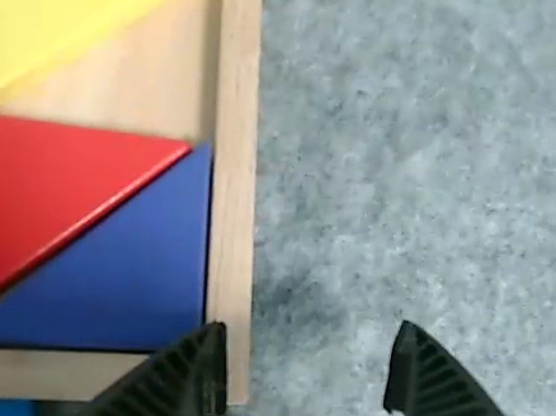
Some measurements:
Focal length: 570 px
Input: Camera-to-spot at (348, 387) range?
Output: 5.6 inches
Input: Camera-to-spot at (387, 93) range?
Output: 6.4 inches
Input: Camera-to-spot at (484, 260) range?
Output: 6.2 inches
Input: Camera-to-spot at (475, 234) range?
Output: 6.3 inches
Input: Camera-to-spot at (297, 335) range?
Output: 5.6 inches
